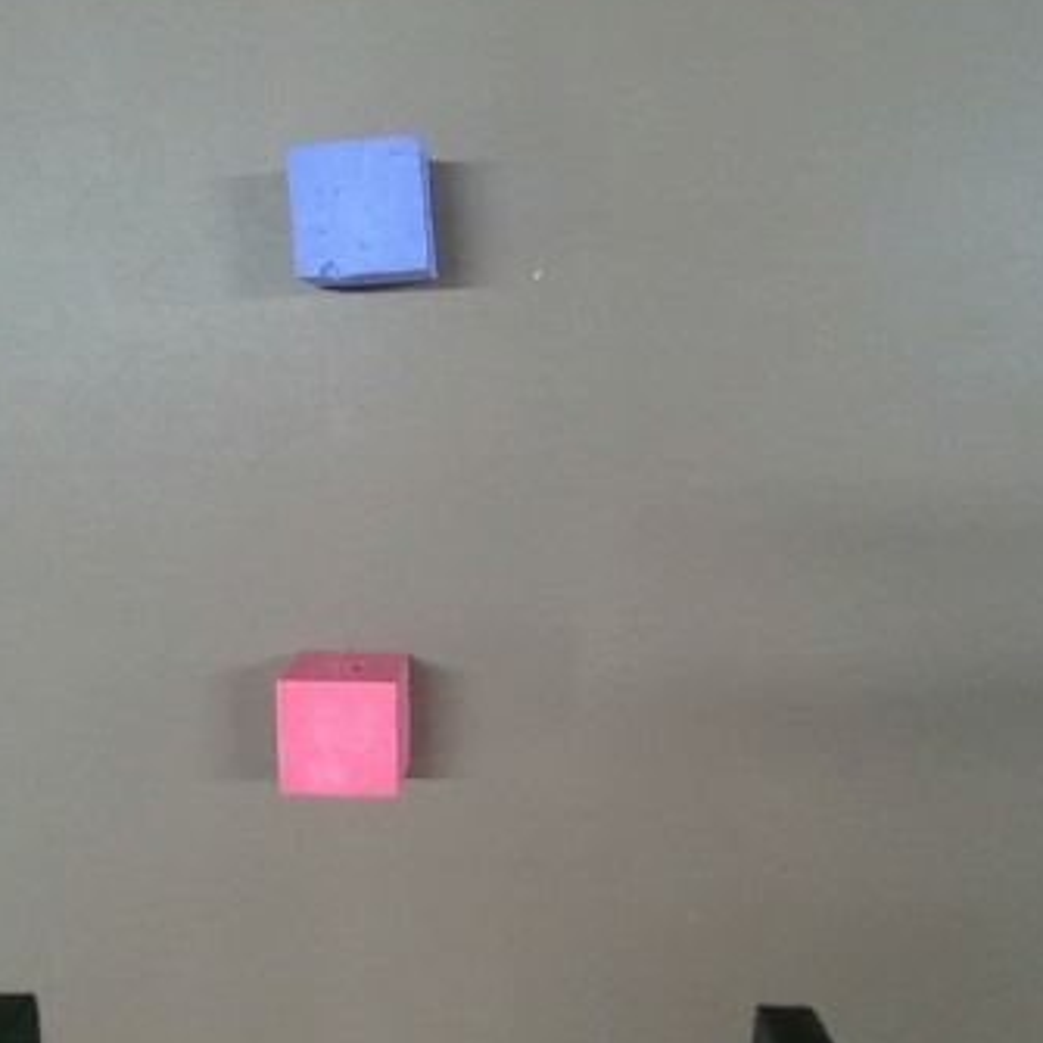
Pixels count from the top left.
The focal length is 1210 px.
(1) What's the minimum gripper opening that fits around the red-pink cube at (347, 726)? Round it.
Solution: 0.07 m
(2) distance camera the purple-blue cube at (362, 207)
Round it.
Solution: 0.55 m
